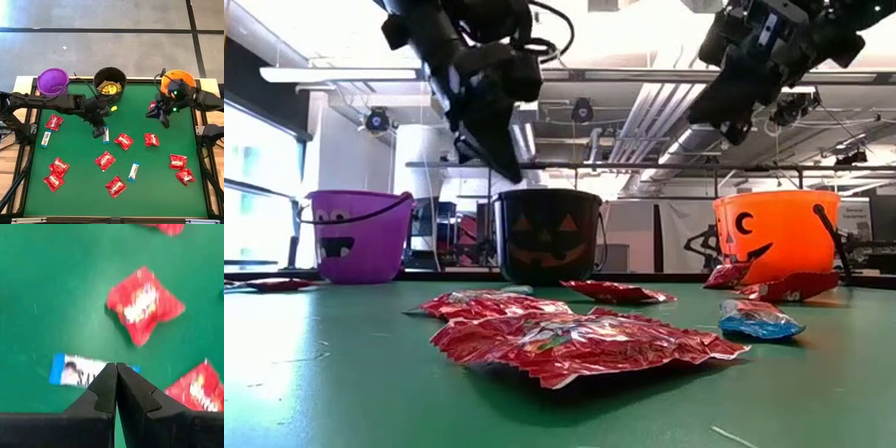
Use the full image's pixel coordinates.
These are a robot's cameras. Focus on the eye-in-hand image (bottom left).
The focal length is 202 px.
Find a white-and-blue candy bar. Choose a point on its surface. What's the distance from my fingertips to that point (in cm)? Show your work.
Where the fingertips would meet: at (117, 372), depth ~ 11.0 cm
White-and-blue candy bar: at (79, 371), depth ~ 21.9 cm
Forward = object depth - fingertip depth = 21.9 - 11.0 = 10.9 cm
Right of the fingertips ~ -3.1 cm
Down from the fingertips ~ 1.8 cm
Total distance = sqrt(forward**2 + right**2 + down**2) = sqrt(10.9**2 + (-3.1)**2 + 1.8**2) = 11.5 cm
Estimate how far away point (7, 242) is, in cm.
23.0
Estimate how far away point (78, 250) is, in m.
0.244
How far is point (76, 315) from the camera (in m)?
0.231
